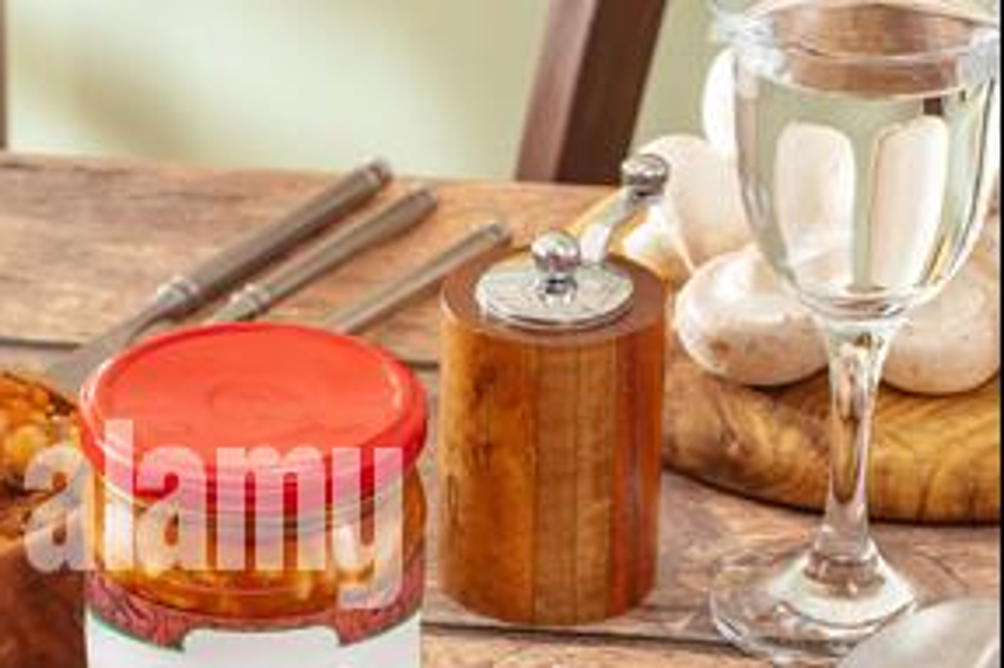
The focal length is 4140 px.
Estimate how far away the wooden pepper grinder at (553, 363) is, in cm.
118.0
